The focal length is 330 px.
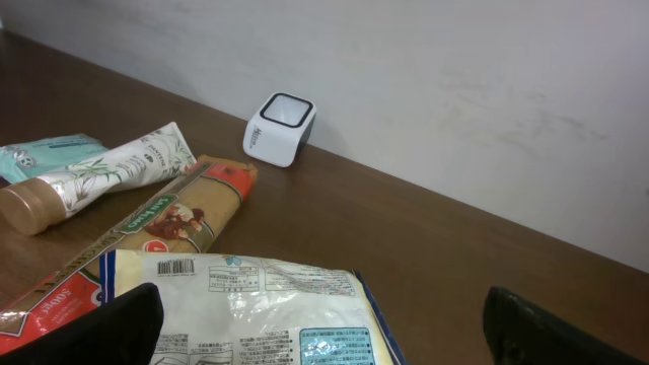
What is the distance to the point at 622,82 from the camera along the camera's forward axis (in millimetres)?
467

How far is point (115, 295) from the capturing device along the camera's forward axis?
227 mm

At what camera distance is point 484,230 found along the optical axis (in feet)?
1.764

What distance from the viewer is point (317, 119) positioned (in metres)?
0.642

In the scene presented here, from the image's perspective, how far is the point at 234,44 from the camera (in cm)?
63.6

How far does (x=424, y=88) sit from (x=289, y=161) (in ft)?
0.852

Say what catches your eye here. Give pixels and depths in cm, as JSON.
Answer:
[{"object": "white tube", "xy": [113, 172], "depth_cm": 34.8}, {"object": "pale wall", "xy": [456, 92], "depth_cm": 54.3}, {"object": "white bag", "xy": [234, 305], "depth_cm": 25.2}, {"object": "orange pasta pack", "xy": [153, 233], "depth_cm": 29.7}, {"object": "white barcode scanner", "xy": [281, 129], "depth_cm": 52.8}]

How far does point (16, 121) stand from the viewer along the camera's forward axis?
470mm

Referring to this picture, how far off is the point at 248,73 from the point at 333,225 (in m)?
0.378

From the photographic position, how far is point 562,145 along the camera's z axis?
523 millimetres

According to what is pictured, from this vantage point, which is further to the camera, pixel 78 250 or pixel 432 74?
pixel 432 74

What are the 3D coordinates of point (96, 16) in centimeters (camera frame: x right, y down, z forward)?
(-49.3, -36.1, 71.4)

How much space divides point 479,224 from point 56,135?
2.184 ft

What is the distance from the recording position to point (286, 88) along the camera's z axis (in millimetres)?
638

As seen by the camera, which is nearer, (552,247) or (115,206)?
(115,206)

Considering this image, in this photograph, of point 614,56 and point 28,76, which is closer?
point 614,56

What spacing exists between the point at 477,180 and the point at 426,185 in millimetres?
88

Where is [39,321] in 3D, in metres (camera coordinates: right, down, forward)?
(-0.177, 0.088, 0.204)
